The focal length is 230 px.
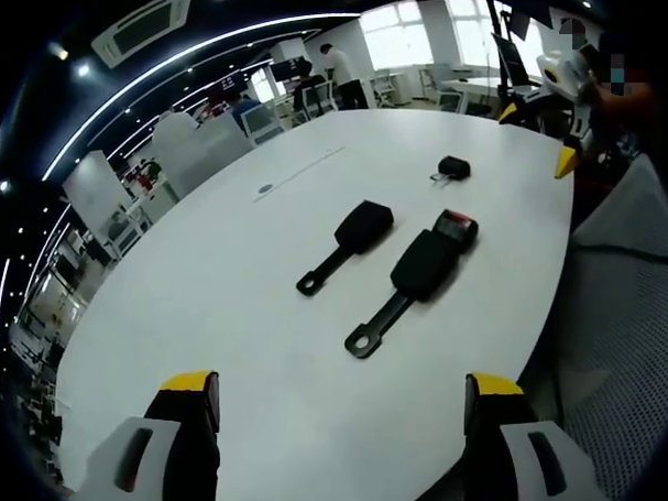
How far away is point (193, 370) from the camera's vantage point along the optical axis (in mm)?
241

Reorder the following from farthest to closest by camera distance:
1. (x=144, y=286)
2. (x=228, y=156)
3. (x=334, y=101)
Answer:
1. (x=334, y=101)
2. (x=228, y=156)
3. (x=144, y=286)

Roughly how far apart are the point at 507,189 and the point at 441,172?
0.125 m

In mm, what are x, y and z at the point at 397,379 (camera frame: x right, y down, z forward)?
(55, 112, 176)

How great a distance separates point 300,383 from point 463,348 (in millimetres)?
158

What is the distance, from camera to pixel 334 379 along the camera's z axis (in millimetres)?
193

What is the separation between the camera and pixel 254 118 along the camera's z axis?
241.3cm

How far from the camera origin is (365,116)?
2.784 feet

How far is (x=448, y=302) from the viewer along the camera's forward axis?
0.695ft

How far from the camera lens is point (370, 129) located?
67.9cm

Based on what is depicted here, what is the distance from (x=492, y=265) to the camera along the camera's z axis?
0.221m

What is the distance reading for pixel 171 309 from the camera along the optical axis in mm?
346

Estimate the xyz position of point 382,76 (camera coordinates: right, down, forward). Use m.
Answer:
(0.856, -3.210, 3.349)

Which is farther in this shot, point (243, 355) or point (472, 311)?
point (243, 355)

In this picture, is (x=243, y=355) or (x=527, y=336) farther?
(x=243, y=355)

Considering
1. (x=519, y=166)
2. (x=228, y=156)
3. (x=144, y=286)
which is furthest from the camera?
(x=228, y=156)

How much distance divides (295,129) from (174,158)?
65.6cm

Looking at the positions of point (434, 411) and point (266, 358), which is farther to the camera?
point (266, 358)

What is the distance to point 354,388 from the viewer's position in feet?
0.596

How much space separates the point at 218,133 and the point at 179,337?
1.124m

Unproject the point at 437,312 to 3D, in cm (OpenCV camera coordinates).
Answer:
(10.2, 6.0, 20.9)

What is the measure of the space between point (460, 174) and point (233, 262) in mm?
422

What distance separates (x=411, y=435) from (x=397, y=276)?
15.2 cm
